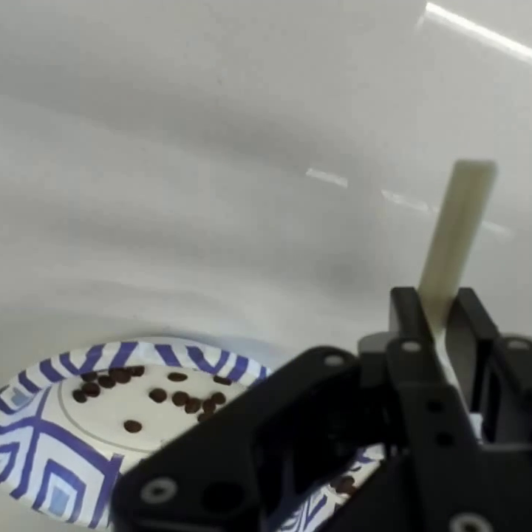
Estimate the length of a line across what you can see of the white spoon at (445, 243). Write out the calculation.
Actual size ≈ 1.1 cm
Edge pixels: (432, 239), (469, 251)
Apparent size = √((469 - 432)² + (251 - 239)²) = 39 px
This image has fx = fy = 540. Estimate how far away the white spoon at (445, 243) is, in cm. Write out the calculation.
Depth = focal length · actual size / apparent size = 540 · 1.1 / 39 = 15.2 cm
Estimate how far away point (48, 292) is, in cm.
23.3
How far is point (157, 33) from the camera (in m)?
0.173
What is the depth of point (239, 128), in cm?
19.7
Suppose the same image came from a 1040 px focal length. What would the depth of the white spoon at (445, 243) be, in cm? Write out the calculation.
Depth = focal length · actual size / apparent size = 1040 · 1.1 / 39 = 29.3 cm
